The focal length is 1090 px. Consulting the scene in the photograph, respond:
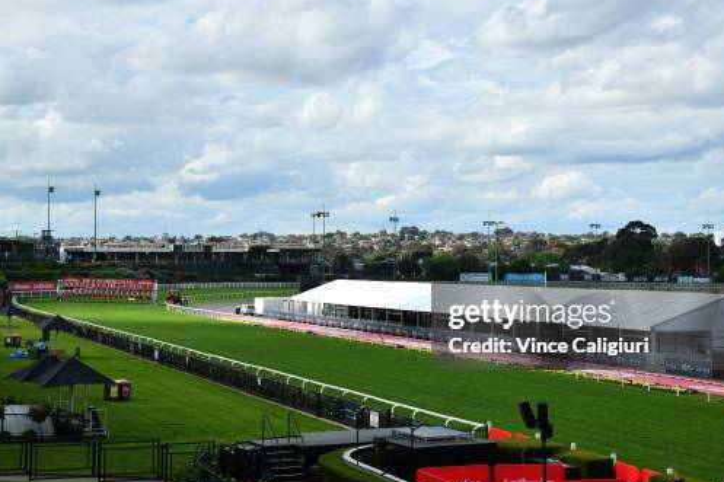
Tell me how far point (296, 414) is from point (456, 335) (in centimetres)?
3173

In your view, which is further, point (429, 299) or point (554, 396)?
point (429, 299)

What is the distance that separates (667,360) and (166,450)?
31903mm

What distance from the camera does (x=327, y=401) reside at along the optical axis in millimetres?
37156

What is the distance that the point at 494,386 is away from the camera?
47550 mm

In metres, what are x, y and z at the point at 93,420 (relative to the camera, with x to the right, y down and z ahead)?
(-8.31, 5.56, 33.84)

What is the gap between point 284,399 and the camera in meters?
40.7

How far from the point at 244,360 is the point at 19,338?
14139mm

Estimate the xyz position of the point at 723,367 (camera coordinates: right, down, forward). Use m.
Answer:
(16.41, 5.76, 49.81)

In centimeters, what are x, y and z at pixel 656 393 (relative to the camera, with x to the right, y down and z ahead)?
(1220, 634, 4546)

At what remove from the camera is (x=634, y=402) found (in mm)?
42660

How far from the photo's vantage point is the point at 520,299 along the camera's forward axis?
207 feet

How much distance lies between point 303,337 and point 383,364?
66.8 feet

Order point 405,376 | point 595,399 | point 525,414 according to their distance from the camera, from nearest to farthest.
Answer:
point 525,414, point 595,399, point 405,376

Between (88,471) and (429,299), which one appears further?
(429,299)

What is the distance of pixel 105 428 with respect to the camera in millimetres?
32530

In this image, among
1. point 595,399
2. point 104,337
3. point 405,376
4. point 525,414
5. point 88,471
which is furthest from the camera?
point 104,337

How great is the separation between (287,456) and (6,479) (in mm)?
6353

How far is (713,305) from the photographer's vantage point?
52.3 metres

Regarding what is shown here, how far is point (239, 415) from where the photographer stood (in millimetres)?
37633

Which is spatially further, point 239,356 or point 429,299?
point 429,299

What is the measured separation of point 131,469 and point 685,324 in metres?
32.5

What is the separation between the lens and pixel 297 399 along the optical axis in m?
39.7
